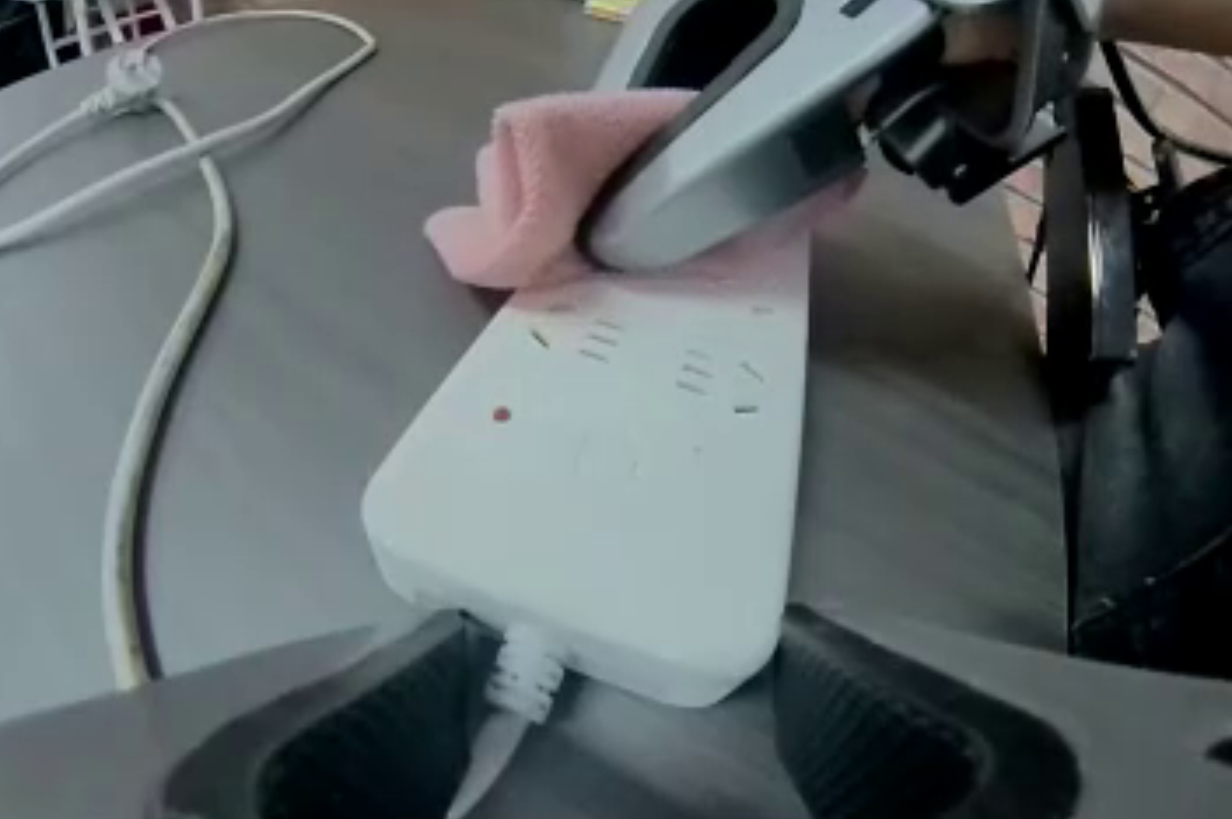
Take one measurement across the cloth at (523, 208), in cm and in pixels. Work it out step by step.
Real size ≈ 6.0 cm
Edge pixels: (473, 286), (599, 92)
Apparent size = sqrt((599 - 473)^2 + (286 - 92)^2) = 231 px
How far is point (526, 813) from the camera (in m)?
0.081
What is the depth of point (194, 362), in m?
0.141
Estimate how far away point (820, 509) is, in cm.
14.4
